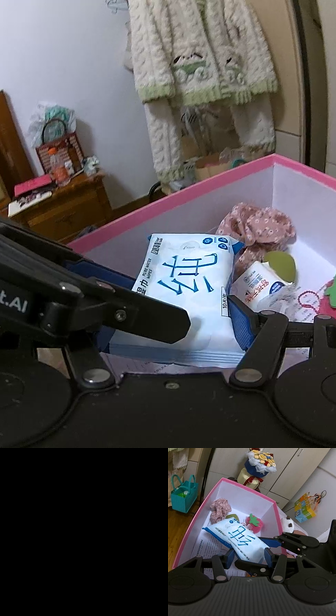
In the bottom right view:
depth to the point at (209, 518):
11.2 inches
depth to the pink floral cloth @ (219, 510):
9.0 inches
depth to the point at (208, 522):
10.9 inches
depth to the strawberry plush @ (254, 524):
12.6 inches
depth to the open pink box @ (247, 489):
11.6 inches
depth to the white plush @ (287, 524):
14.8 inches
